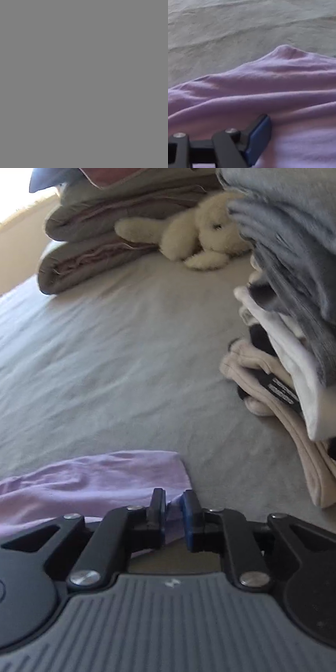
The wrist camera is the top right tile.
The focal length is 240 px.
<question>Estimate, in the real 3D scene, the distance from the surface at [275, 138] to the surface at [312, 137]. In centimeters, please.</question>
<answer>approximately 2.4 centimeters</answer>
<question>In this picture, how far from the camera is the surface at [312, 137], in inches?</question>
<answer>approximately 5.9 inches</answer>
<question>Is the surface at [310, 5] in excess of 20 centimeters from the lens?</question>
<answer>yes</answer>
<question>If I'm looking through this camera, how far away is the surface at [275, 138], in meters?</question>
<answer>approximately 0.152 meters</answer>
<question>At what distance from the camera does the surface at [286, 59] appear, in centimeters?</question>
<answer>approximately 18.6 centimeters</answer>
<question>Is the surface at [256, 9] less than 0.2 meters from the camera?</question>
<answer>no</answer>
